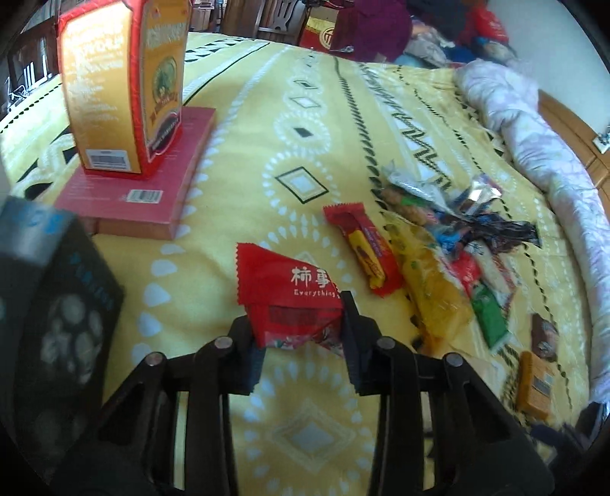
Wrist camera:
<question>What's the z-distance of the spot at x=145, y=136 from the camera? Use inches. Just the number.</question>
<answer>4.9</answer>
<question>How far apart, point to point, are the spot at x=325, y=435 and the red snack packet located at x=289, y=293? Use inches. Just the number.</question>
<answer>3.6</answer>
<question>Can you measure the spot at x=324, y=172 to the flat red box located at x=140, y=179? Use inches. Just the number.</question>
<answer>6.7</answer>
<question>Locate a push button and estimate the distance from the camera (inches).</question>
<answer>can't see any push button</answer>
